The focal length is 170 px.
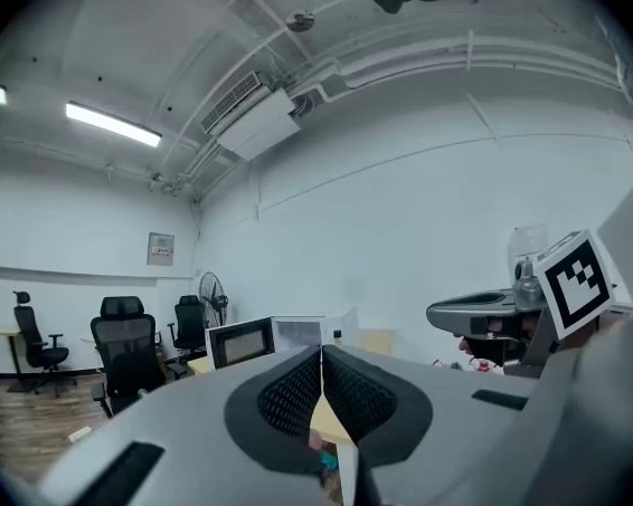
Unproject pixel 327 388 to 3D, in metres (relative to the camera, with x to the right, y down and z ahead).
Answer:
(0.007, 0.088, 0.091)

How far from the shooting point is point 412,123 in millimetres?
1284

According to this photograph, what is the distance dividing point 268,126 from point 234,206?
1266 millimetres

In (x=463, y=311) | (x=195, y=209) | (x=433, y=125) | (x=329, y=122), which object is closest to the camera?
(x=463, y=311)

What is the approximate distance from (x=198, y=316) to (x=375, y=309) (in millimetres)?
2750

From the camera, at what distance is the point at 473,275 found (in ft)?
3.08

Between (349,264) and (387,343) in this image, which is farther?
(349,264)

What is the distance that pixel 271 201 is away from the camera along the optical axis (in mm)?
1994

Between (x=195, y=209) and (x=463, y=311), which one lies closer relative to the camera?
(x=463, y=311)

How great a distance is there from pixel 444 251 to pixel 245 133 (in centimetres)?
225.0

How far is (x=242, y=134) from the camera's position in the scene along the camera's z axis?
5.313ft

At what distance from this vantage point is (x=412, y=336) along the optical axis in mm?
1086

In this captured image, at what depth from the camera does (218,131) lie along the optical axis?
5.068 ft

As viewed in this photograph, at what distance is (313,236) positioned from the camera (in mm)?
1627

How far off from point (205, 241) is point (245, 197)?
123.3 centimetres

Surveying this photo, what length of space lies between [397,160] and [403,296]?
1.17 metres

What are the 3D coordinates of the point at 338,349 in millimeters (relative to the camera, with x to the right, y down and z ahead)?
(14, 60, 95)

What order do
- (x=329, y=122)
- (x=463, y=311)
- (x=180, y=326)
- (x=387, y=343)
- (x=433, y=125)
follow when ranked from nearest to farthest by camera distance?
(x=463, y=311) < (x=387, y=343) < (x=433, y=125) < (x=329, y=122) < (x=180, y=326)

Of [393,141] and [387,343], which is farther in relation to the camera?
[393,141]

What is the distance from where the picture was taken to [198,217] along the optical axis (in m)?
2.94

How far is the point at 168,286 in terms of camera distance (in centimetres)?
230.2

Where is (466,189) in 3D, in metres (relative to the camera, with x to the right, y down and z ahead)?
(1.159, -0.513, 1.019)

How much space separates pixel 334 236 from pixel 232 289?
161.8 centimetres
